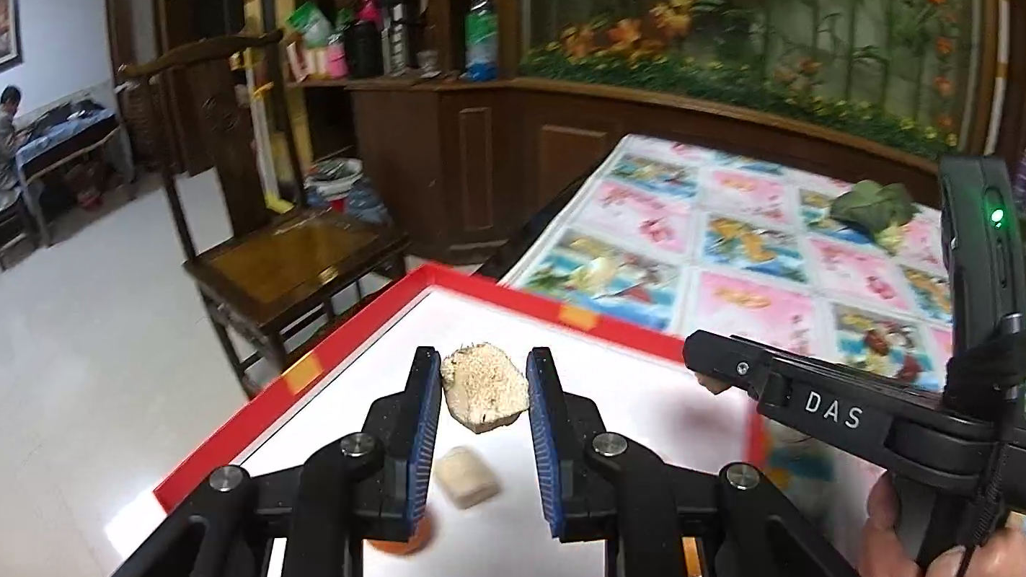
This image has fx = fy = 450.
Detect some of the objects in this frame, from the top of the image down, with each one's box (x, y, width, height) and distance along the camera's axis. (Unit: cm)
black thermos: [342, 19, 42, 59], 155.6 cm
wooden chair: [120, 31, 288, 366], 85.4 cm

